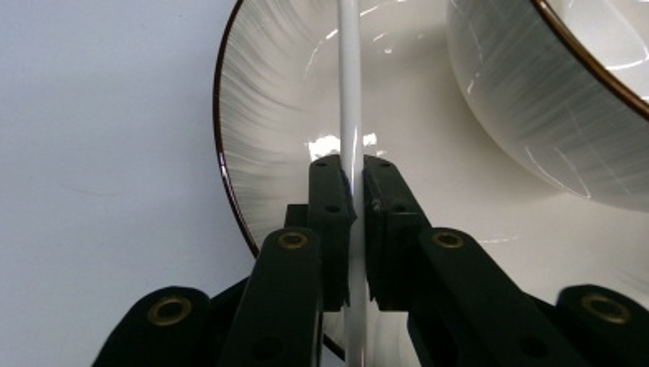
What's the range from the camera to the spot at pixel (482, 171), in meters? approximately 0.13 metres
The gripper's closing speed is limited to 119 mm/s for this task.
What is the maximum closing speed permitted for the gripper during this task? The maximum permitted closing speed is 119 mm/s.
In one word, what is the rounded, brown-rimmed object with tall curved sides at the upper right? Bowl
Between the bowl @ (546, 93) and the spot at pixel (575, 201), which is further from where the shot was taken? the spot at pixel (575, 201)
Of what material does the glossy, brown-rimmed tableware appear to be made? Glazed ceramic
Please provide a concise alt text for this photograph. A black gripper holds a thin white rod above pale, brown-rimmed tableware on a white surface.
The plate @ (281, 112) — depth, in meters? approximately 0.12 metres
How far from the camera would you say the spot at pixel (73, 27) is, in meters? approximately 0.13 metres
